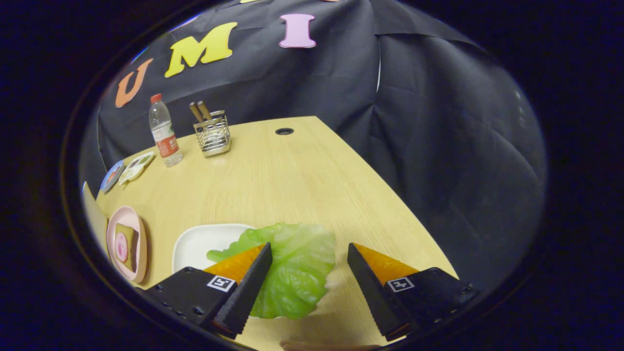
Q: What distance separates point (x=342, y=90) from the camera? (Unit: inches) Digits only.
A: 25.6
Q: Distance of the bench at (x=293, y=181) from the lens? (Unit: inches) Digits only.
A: 11.1
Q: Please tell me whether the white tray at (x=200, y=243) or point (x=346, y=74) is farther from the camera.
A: point (x=346, y=74)
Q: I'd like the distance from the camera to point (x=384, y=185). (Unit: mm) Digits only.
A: 288
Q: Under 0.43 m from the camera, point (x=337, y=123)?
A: No.
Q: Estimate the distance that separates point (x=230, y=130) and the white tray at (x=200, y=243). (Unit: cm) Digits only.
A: 48.0
